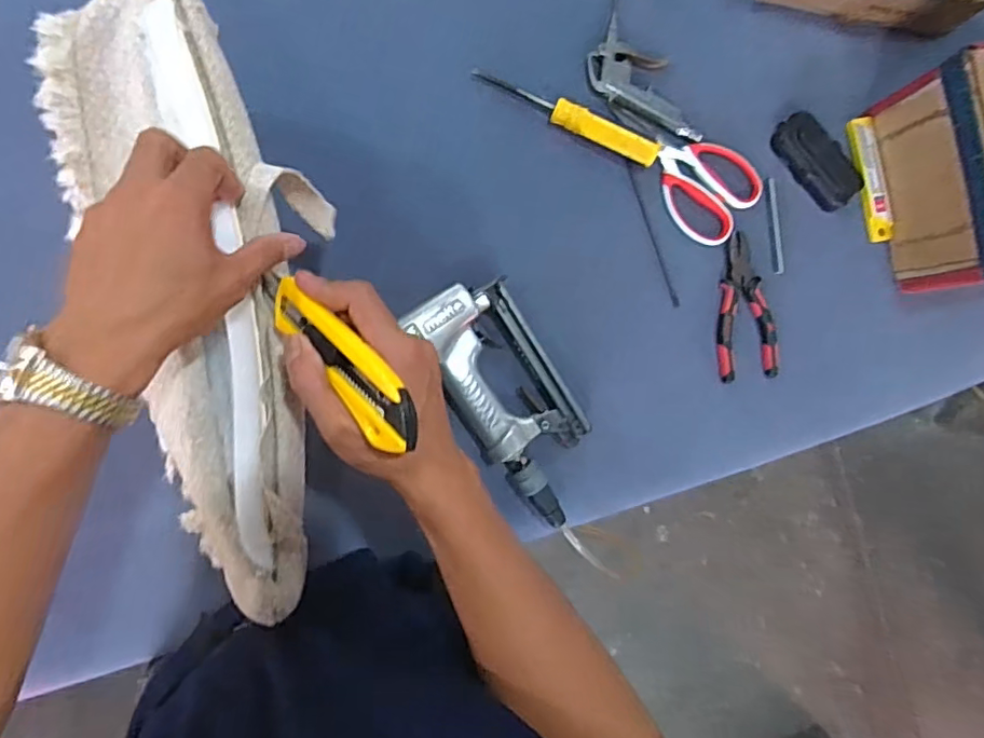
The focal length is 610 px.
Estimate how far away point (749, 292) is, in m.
0.636
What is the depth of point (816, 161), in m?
0.645
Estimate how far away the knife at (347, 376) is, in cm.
34.8
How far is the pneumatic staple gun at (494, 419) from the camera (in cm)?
59.4
